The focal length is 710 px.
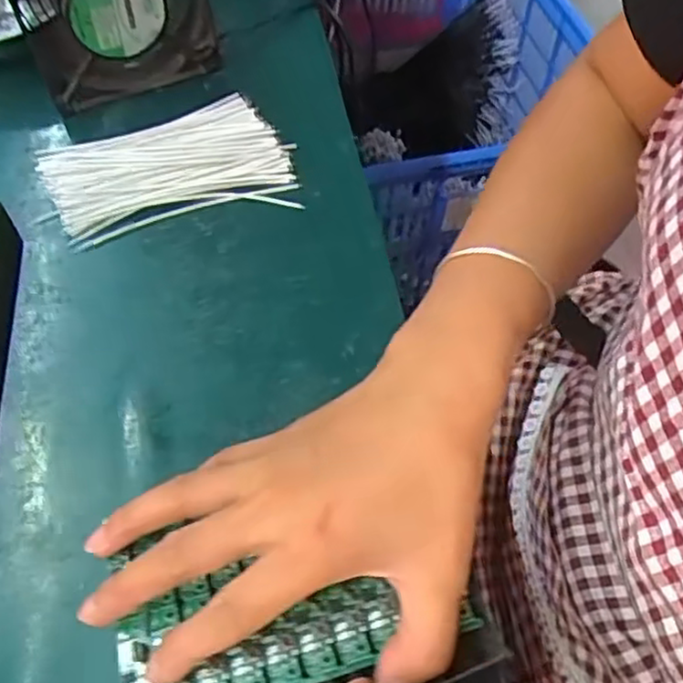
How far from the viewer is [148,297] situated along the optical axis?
15.98 inches

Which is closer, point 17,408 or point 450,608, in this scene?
point 450,608

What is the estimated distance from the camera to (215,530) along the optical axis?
0.884ft

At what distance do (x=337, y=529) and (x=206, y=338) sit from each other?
17.1 centimetres

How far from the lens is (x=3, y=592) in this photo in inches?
12.44

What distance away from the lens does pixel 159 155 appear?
451 mm

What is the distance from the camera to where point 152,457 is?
353 millimetres

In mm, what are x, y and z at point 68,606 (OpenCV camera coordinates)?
(-121, 117, 312)

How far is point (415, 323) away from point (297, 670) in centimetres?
14.4

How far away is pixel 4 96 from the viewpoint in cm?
52.0

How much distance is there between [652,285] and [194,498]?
7.43 inches

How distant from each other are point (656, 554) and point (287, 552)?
0.132 meters

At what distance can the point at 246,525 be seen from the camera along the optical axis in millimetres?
268

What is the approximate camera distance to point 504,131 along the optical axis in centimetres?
128.4

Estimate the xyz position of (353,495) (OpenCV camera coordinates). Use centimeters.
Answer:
(0.4, 5.6, 25.5)

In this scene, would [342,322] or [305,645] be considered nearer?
[305,645]

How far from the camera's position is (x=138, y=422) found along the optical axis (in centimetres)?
36.3

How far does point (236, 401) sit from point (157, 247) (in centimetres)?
12.0

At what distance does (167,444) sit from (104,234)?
150 millimetres

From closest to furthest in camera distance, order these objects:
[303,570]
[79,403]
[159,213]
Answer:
[303,570] → [79,403] → [159,213]

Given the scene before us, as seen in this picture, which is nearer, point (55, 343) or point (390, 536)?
point (390, 536)

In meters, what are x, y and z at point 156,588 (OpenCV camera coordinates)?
(-0.070, 0.094, 0.268)

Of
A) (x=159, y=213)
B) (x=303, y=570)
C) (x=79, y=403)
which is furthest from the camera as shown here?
(x=159, y=213)
